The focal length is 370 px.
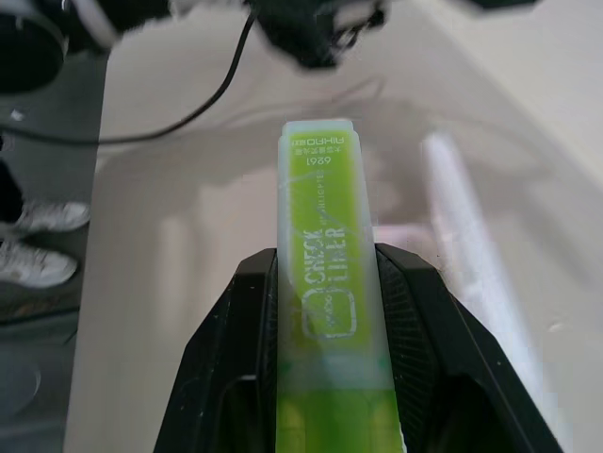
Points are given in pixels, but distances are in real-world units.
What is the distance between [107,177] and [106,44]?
0.099 metres

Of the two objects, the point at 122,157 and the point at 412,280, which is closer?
the point at 412,280

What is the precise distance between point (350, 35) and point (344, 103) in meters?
0.168

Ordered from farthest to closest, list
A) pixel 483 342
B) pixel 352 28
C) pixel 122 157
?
pixel 122 157
pixel 352 28
pixel 483 342

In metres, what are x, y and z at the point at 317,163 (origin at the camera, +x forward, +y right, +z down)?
(0.107, 0.006, -0.018)

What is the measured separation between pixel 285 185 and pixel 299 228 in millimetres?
16

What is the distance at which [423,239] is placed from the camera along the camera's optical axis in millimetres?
255

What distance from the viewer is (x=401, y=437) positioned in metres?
0.071

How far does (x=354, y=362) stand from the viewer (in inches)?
3.02

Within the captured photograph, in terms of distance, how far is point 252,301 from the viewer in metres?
0.070

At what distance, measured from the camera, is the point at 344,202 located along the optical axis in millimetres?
99

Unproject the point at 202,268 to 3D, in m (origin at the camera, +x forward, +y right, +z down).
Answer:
(0.248, -0.063, 0.029)

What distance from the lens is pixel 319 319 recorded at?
0.081 m

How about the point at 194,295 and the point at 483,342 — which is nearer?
the point at 483,342

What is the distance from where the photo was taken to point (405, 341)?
0.226 ft

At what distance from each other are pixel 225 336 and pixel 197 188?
238 mm

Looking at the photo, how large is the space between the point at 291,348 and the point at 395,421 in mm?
25

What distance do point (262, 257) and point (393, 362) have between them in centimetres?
3.8

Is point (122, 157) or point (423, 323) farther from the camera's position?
point (122, 157)

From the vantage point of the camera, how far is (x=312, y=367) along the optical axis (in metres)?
0.077

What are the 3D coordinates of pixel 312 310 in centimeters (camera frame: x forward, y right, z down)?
(8.2, 0.3, 1.9)

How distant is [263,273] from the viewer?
0.079 meters

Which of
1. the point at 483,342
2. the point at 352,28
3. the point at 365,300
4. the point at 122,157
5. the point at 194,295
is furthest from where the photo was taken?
the point at 122,157
